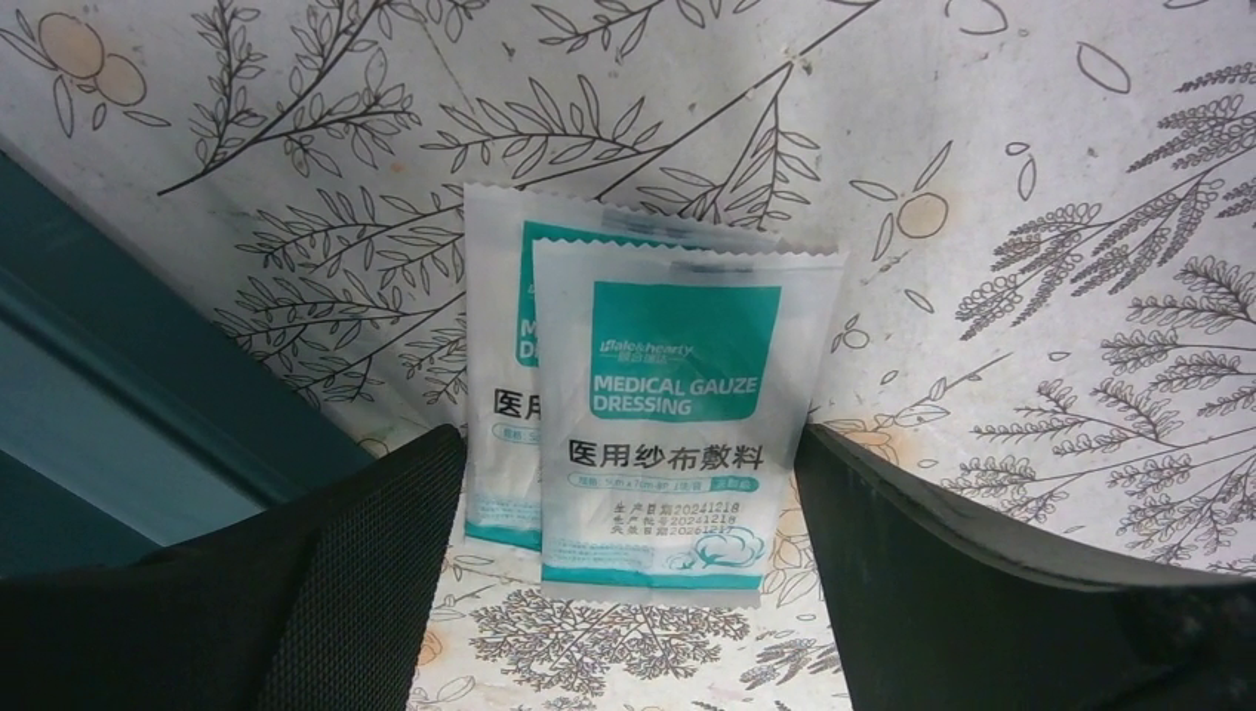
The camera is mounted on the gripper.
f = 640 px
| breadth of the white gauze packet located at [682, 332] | 5.8 centimetres |
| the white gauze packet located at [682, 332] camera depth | 12.9 centimetres |
